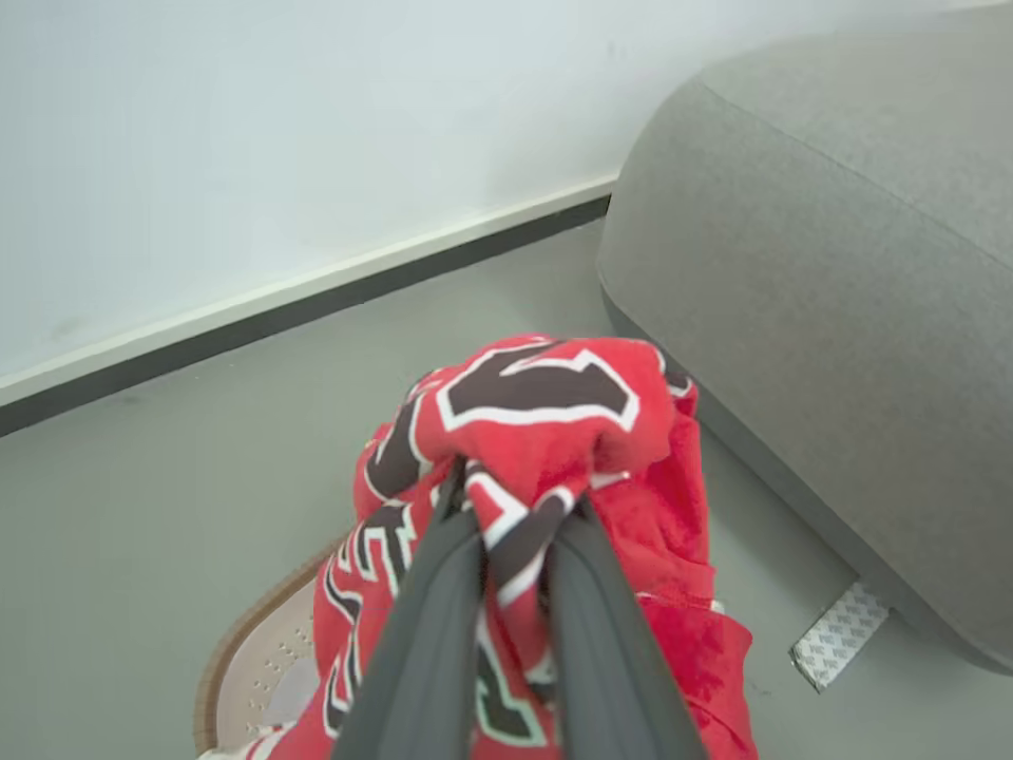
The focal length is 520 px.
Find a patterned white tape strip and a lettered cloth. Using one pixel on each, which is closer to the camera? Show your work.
Patterned white tape strip: at (839, 634), depth ≈ 48.7 cm
Lettered cloth: at (552, 401), depth ≈ 8.6 cm
Comparison: 8.6 < 48.7
Closer: lettered cloth
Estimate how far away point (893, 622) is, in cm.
49.8
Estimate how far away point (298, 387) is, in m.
0.61
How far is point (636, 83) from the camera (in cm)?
69.8
